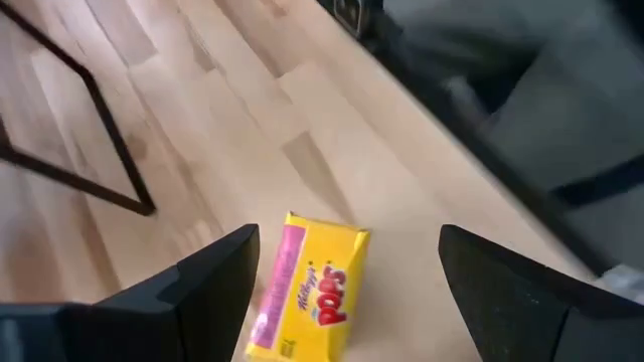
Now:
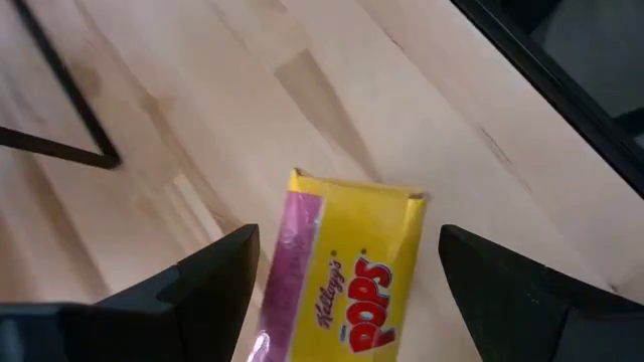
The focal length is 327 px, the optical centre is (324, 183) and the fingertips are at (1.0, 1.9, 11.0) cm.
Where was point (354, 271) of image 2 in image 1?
[322, 274]
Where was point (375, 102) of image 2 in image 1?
[357, 170]
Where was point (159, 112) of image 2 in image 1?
[189, 173]
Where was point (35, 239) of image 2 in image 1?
[76, 266]
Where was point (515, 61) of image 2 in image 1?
[469, 146]
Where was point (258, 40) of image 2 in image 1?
[270, 123]
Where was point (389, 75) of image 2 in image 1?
[368, 152]
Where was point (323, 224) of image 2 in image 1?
[305, 245]
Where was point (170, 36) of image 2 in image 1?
[204, 118]
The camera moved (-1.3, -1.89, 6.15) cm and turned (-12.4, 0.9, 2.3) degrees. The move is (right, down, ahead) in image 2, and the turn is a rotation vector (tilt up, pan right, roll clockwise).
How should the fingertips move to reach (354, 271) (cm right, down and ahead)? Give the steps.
In image 1: (322, 274)
Lens distortion: small
With the camera's turn undone = (322, 274) rotated by (12.4, -0.9, -2.3) degrees = (319, 201)
Parallax in y = 201 - 271 = -70 px
Pixels from centre = 201 - 183 = 18 px
Depth = (focal length * move down - pixels from centre * move ahead) / parallax = (327 * (-1.89) - 18 * 6.15) / (-70) = (-618.03 - 110.7) / (-70) = -728.73 / (-70) = 10.4 cm
Right of the camera = (x - centre x) * depth / focal length = (354 - 324) * 10.4 / 327 = 1.0 cm
Down from the camera = (y - centre y) * depth / focal length = (271 - 183) * 10.4 / 327 = 2.8 cm
From the fingertips = (right, down, depth) - fingertips = (1.0, 2.8, 10.4) - (1.0, 1.9, 11.0) = (0.0, 0.9, -0.6) cm
Between the fingers? yes
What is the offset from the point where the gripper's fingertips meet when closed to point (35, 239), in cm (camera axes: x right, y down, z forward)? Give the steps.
In image 1: (76, 266)
Lens distortion: small
With the camera's turn undone = (76, 266) rotated by (12.4, -0.9, -2.3) degrees = (78, 204)
Parallax in x = 78 - 35 = 43 px
Pixels from centre = 78 - 324 = -246 px
Depth = (focal length * move right - pixels from centre * move ahead) / parallax = (327 * (-1.3) - (-246) * 6.15) / 43 = (-425.1 - (-1512.9)) / 43 = 1087.8 / 43 = 25.3 cm
Right of the camera ~ -22.7 cm
Down from the camera ~ 4.4 cm
From the fingertips = (right, down, depth) - fingertips = (-22.7, 4.4, 25.3) - (1.0, 1.9, 11.0) = (-23.7, 2.5, 14.3) cm
Between the fingers? no
